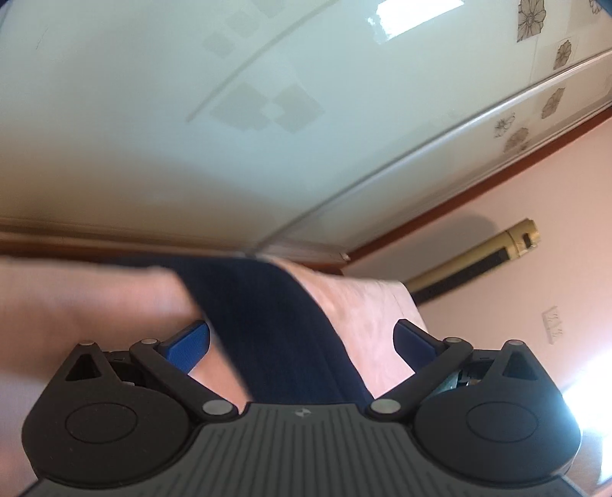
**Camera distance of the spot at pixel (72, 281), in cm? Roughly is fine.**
9 cm

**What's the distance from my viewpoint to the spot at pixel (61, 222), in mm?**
343 mm

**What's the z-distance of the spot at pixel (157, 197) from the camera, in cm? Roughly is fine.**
42 cm

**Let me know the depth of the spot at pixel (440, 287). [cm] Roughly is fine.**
105 cm

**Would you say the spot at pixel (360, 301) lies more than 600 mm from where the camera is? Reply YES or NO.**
NO

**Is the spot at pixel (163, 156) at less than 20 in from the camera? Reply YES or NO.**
YES

